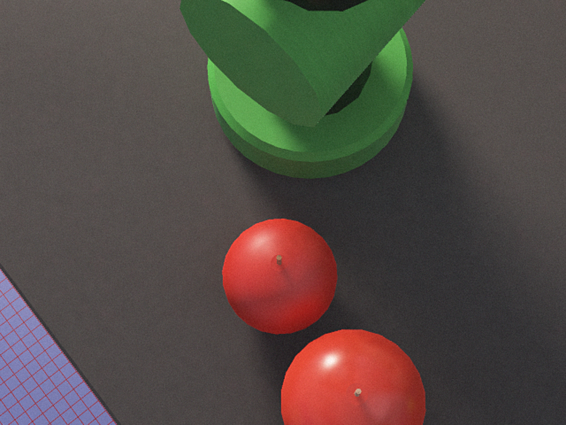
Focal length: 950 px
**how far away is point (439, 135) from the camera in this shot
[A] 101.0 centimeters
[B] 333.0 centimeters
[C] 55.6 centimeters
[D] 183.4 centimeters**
C

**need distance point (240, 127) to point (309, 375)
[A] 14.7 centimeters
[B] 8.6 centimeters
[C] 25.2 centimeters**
A

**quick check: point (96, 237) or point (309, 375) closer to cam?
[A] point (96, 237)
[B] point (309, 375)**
B

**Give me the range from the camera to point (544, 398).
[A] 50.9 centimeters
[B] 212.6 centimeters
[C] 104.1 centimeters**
A

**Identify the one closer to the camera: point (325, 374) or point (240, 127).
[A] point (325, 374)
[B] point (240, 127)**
A

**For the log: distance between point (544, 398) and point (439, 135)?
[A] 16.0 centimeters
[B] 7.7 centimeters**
A

